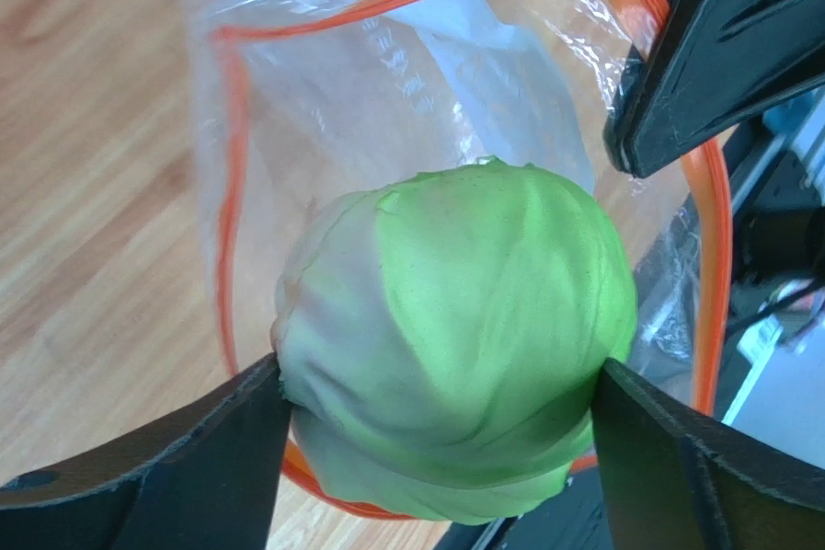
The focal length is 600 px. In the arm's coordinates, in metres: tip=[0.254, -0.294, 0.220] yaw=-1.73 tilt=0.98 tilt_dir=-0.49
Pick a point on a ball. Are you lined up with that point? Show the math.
Ball: pixel (457, 326)
Spot straight below the gripper: (443, 372)
Error right in the image ≈ -0.011 m, after correcting for the viewing angle (in raw pixels, the point is right of the landing spot)
Error up in the image ≈ 0.012 m
Image right, in the arm's axes = (cos(yaw), sin(yaw)) = (cos(-1.73), sin(-1.73)) = (-0.159, -0.987)
Image up, in the arm's axes = (-sin(yaw), cos(yaw)) = (0.987, -0.159)
Move = error right × image right + error up × image up = -0.011 × (-0.159, -0.987) + 0.012 × (0.987, -0.159) = (0.014, 0.009) m
Goal = tip + move = (0.254, -0.294) + (0.014, 0.009) = (0.268, -0.285) m
Length of the move = √(0.014² + 0.009²) = 0.017 m
Lined up (within 0.02 m)? 0.017 < 0.02, so yes
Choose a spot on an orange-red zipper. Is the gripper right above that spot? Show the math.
Orange-red zipper: pixel (226, 209)
Spot straight below the gripper: (443, 372)
Error right in the image ≈ -0.033 m
Error up in the image ≈ 0.071 m
Image right, in the arm's axes = (cos(yaw), sin(yaw)) = (cos(-1.73), sin(-1.73)) = (-0.159, -0.987)
Image up, in the arm's axes = (-sin(yaw), cos(yaw)) = (0.987, -0.159)
Move = error right × image right + error up × image up = -0.033 × (-0.159, -0.987) + 0.071 × (0.987, -0.159) = (0.075, 0.021) m
Goal = tip + move = (0.254, -0.294) + (0.075, 0.021) = (0.329, -0.273) m
Length of the move = √(0.075² + 0.021²) = 0.078 m
Lined up (within 0.02 m)? 0.078 ≥ 0.02, so no
